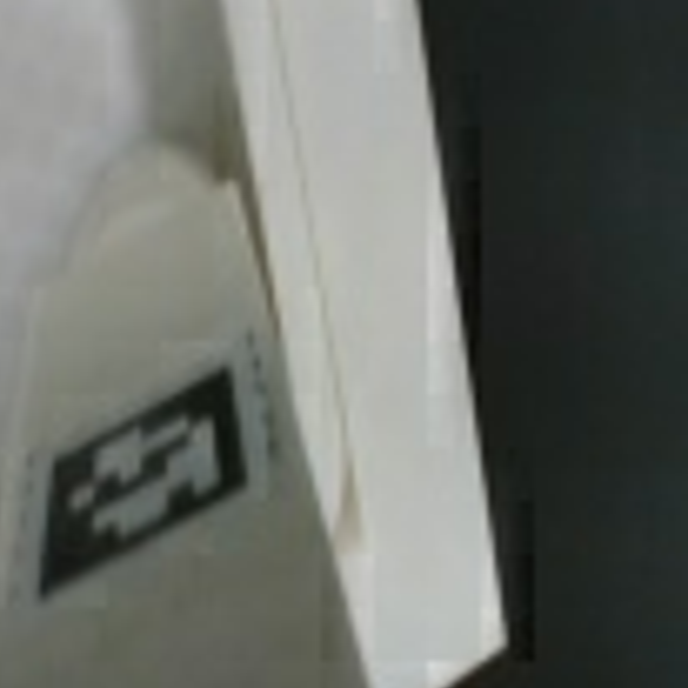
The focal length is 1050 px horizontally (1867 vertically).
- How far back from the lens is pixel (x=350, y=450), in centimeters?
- Measured from the camera, pixel (x=350, y=450) is 16.9 cm away.
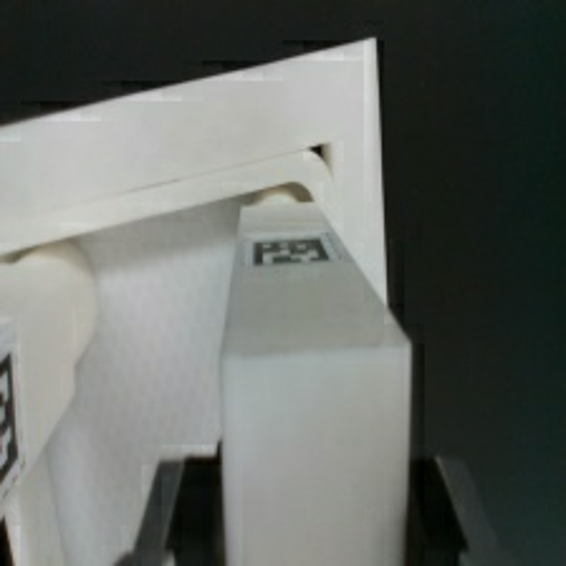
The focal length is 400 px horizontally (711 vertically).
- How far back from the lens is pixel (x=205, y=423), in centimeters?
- Measured from the camera, pixel (x=205, y=423) is 20.7 cm away.
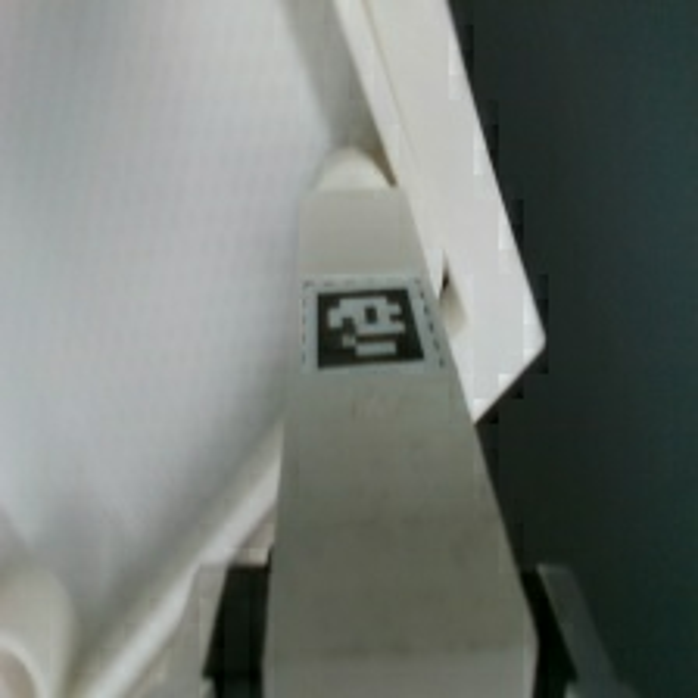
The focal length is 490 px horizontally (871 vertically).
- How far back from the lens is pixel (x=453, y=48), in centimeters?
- Measured from the camera, pixel (x=453, y=48) is 15.3 cm away.
